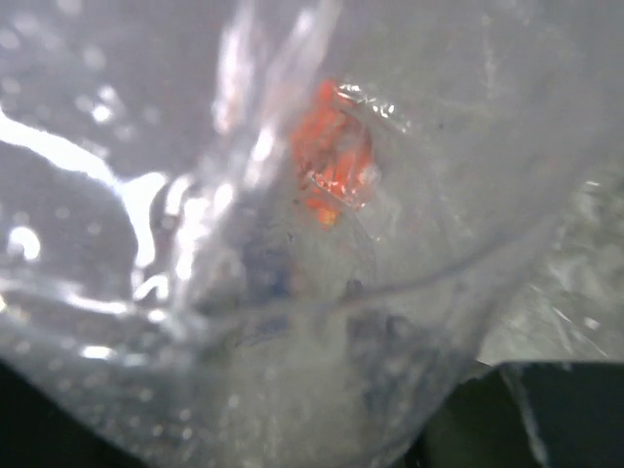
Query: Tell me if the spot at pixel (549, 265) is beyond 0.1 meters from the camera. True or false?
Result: True.
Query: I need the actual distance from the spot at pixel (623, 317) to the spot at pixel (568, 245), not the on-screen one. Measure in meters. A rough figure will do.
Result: About 0.06 meters.
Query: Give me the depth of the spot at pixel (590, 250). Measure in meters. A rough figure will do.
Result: About 0.25 meters.
